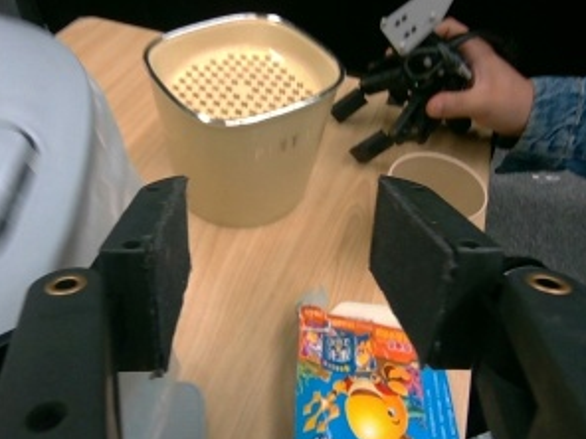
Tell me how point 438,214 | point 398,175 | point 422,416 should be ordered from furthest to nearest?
point 398,175 → point 422,416 → point 438,214

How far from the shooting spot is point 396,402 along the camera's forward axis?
28.8 centimetres

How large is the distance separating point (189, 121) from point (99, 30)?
1.378 feet

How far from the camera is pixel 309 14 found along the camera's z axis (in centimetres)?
105.9

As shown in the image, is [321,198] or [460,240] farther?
[321,198]

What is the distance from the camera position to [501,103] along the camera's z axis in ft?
1.378

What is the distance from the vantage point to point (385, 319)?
1.135 ft

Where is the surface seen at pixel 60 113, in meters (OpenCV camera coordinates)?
(-0.058, -0.026, 0.101)

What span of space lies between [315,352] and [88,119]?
22.7 centimetres

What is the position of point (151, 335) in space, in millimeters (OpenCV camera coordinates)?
(-26, 22, 78)

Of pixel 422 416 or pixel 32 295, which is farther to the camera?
pixel 422 416

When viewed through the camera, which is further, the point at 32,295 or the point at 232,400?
the point at 232,400

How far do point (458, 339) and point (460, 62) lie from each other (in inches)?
14.96

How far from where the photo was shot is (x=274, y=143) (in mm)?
320

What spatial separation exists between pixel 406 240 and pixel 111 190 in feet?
0.248

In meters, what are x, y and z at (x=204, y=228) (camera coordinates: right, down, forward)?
(-0.082, 0.008, 0.392)

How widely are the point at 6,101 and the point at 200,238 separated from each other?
0.954ft

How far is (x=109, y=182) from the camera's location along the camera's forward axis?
0.368ft

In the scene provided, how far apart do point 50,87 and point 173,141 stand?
24.2 centimetres

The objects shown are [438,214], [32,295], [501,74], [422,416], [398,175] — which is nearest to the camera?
[32,295]

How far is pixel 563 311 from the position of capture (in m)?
0.067

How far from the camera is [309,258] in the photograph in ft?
1.259

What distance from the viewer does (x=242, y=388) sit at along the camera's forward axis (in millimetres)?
304
